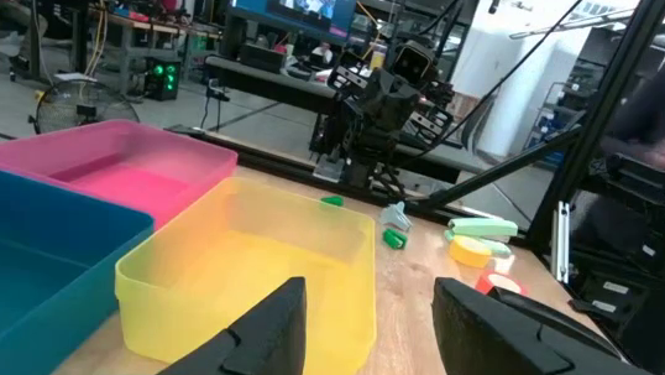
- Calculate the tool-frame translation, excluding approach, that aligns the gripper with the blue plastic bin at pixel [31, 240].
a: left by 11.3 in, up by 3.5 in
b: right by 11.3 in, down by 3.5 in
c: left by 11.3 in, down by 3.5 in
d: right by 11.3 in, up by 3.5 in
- c
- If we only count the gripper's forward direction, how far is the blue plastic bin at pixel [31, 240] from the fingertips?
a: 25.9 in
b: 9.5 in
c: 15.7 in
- b
